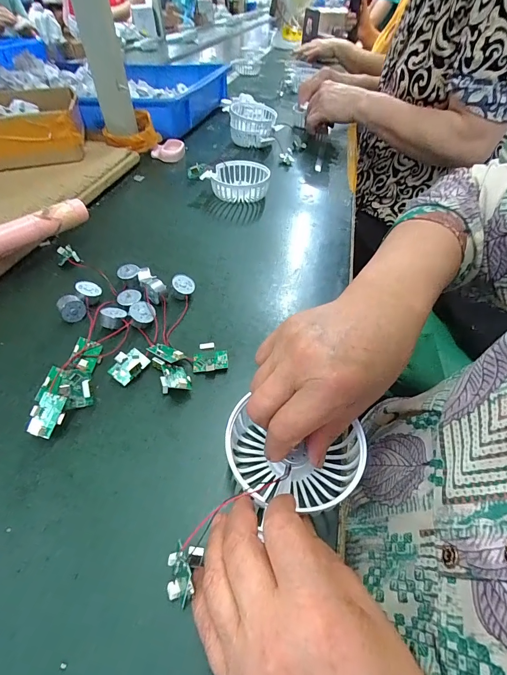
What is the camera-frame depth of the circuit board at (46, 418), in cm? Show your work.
Edges: (53, 393), (40, 437)
Real size parallel to the image plane ≈ 3.4 cm
Apparent size = √((53 − 40)² + (437 − 393)²) = 46 px
Focal length ≈ 340 px
Distance from the camera = focal length × real size / apparent size = 340 × 3.4 / 46 = 25.1 cm
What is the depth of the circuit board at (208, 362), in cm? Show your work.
Edges: (192, 363), (228, 360)
Real size parallel to the image plane ≈ 3.2 cm
Apparent size = √((228 − 192)² + (363 − 360)²) = 36 px
Distance from the camera = focal length × real size / apparent size = 340 × 3.2 / 36 = 30.2 cm
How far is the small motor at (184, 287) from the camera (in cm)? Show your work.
Edges: (183, 274), (183, 300)
Real size parallel to the image plane ≈ 2.7 cm
Apparent size = 300 − 274 = 26 px
Distance from the camera = focal length × real size / apparent size = 340 × 2.7 / 26 = 35.3 cm
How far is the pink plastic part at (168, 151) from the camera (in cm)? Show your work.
Edges: (151, 151), (185, 151)
Real size parallel to the image plane ≈ 6.3 cm
Apparent size = 185 − 151 = 34 px
Distance from the camera = focal length × real size / apparent size = 340 × 6.3 / 34 = 63.0 cm
